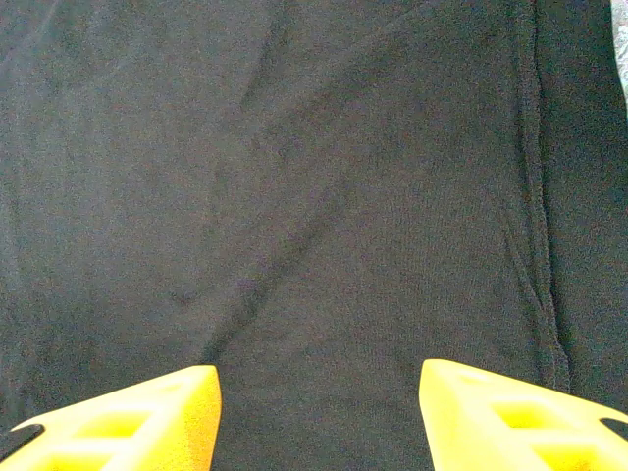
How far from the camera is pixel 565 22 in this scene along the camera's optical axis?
0.541 feet

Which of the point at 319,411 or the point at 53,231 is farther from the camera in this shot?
the point at 53,231

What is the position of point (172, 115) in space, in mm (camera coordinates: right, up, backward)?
(-99, 83, -263)

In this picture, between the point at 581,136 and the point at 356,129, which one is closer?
the point at 581,136

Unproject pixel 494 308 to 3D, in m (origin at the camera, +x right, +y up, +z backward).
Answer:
(0.081, -0.033, -0.174)

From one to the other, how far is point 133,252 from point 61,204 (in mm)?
96

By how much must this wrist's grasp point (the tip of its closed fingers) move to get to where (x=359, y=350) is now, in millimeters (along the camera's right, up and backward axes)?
(22, -25, -107)

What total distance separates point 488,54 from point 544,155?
0.179 feet

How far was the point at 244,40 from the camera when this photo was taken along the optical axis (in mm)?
239

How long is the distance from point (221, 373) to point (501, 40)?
23.7 centimetres

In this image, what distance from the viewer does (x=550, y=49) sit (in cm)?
16.7

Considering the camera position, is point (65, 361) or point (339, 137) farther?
point (65, 361)

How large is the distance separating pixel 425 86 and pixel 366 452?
0.189m

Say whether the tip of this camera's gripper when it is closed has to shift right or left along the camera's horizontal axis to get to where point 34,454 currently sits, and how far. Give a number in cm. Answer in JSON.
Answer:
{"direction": "left", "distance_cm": 4.3}

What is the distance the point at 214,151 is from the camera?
246 millimetres

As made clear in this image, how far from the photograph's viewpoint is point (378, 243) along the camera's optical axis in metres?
0.198

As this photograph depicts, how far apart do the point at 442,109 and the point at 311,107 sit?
0.072 metres

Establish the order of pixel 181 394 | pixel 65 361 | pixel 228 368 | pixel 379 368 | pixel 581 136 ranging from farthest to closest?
pixel 65 361, pixel 228 368, pixel 379 368, pixel 581 136, pixel 181 394

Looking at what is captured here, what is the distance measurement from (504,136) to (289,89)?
0.393 feet

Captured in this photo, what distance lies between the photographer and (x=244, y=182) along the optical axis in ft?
0.772

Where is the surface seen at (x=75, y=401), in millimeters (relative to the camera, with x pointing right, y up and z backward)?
(-190, -131, -300)

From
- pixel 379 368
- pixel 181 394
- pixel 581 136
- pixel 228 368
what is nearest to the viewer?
pixel 181 394

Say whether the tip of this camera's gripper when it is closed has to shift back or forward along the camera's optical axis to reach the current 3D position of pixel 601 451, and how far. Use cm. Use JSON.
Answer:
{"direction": "back", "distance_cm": 3.7}

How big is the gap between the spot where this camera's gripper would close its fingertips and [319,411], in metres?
0.131

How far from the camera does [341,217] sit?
0.207 meters

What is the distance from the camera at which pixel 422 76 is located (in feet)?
0.625

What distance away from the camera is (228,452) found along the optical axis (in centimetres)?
23.5
